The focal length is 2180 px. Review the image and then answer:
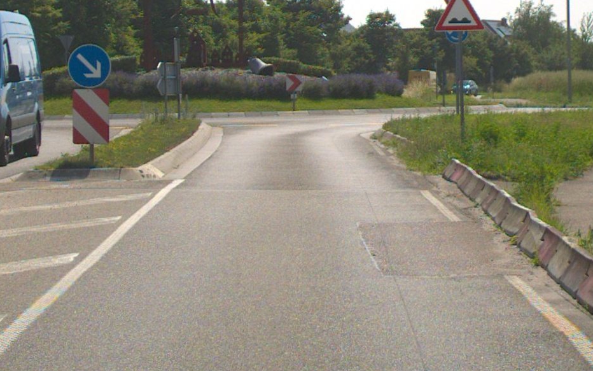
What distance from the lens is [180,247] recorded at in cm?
1807

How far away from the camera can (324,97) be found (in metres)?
71.2

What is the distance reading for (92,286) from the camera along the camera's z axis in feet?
49.3

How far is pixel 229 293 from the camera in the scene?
48.5 ft

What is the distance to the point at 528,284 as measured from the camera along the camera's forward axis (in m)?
15.3

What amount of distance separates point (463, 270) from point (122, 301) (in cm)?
340

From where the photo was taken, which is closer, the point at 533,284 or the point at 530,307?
the point at 530,307

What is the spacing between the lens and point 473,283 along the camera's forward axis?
15633 mm

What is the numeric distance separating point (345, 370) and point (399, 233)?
28.6 ft

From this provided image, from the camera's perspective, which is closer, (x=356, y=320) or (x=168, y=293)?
(x=356, y=320)

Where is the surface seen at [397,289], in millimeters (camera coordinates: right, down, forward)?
(697, 714, 15082)

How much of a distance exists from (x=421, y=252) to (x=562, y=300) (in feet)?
12.3

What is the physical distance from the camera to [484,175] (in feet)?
90.4

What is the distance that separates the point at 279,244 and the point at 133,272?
273 centimetres

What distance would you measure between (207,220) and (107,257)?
4042 millimetres

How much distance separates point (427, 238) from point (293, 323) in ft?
21.2

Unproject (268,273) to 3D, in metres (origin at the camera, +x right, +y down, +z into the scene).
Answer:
(-0.20, 0.65, 16.12)

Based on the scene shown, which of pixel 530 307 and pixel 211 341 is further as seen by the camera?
pixel 530 307

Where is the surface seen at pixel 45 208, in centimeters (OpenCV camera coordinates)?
(-271, 24, 2356)

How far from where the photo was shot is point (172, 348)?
465 inches

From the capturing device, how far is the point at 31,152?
36252mm

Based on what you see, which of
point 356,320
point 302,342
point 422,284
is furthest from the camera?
point 422,284

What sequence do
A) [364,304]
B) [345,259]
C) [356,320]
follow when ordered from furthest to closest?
[345,259]
[364,304]
[356,320]
